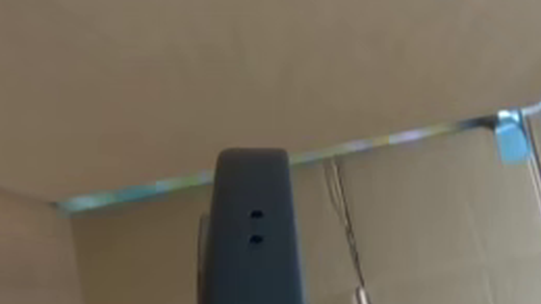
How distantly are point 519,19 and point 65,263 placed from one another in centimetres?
73.4

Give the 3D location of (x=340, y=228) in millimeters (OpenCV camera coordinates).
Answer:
(109, 121, 1060)

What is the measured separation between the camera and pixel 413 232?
3.430 feet

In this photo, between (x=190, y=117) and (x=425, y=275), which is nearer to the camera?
(x=190, y=117)

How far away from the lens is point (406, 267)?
1.037 metres

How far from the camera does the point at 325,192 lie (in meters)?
1.073

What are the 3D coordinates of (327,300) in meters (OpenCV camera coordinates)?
(0.089, 0.233, 1.042)

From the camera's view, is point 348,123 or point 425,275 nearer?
point 348,123

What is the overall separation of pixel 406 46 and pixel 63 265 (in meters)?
0.633

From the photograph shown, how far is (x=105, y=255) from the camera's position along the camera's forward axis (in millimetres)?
1099

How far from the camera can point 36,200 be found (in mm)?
989

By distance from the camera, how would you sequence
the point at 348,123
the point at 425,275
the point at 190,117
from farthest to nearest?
1. the point at 425,275
2. the point at 348,123
3. the point at 190,117

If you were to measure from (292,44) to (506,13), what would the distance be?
213 mm

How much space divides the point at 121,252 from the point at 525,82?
66.4 centimetres

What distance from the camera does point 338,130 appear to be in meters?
0.957

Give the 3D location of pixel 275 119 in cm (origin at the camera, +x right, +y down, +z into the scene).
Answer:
(0.6, -3.8, 84.3)

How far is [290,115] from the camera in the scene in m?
0.836

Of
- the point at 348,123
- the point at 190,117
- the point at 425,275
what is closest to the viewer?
the point at 190,117

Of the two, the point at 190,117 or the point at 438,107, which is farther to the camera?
the point at 438,107

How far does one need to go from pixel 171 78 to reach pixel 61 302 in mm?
506

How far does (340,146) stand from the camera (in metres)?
1.055

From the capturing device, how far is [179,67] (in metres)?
0.616

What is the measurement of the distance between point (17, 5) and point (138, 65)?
148 millimetres
